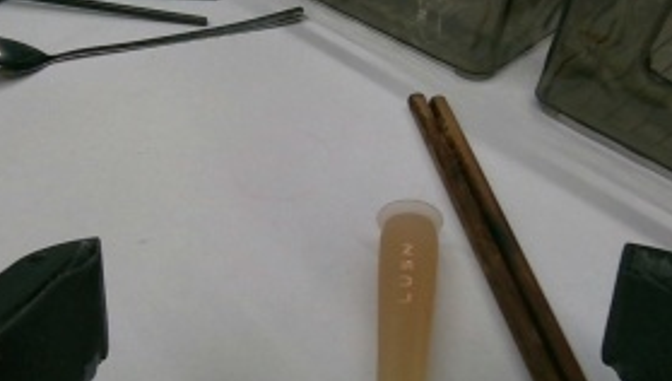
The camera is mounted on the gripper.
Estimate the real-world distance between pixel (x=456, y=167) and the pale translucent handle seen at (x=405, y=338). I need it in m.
0.078 meters

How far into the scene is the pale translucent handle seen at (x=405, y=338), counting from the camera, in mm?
139 millimeters

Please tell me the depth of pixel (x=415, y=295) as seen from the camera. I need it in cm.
14.6 centimeters

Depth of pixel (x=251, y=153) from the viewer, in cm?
20.9 centimeters

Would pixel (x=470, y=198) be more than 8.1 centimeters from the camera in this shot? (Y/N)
Y

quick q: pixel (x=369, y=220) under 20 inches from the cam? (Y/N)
Y

